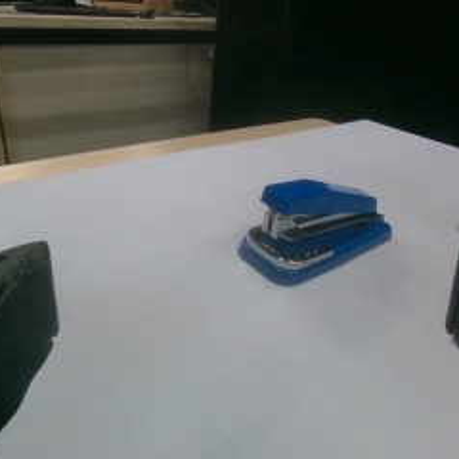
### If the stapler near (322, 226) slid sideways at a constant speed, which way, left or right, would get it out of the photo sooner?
right

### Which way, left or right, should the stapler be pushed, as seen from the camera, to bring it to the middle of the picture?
left

